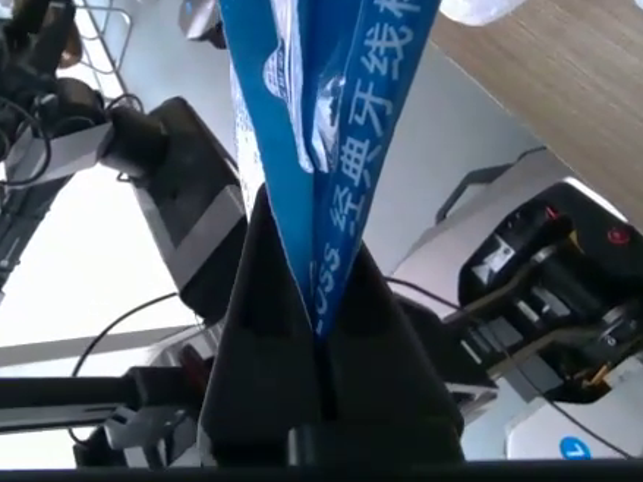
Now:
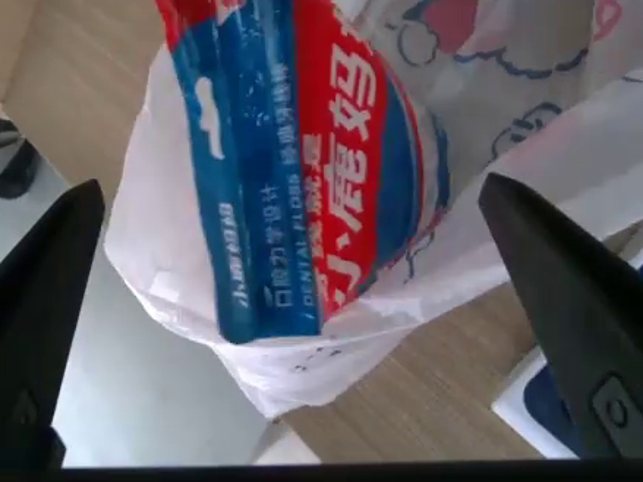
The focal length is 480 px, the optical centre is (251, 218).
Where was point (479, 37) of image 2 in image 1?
out of view
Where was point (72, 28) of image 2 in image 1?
out of view
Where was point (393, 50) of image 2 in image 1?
out of view
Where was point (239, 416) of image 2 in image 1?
[396, 243]
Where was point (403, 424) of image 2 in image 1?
[555, 37]
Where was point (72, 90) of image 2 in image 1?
out of view
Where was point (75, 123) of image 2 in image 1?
out of view
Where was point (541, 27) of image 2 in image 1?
out of view
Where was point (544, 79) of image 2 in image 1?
out of view
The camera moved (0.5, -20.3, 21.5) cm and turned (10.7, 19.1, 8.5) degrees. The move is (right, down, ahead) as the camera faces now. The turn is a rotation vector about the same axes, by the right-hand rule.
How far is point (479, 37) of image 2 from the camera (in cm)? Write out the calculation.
Match in image 1: out of view, so can't triangulate
Estimated depth: about 23.4 cm
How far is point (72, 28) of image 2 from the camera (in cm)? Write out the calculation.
Match in image 1: out of view, so can't triangulate
Estimated depth: about 44.7 cm
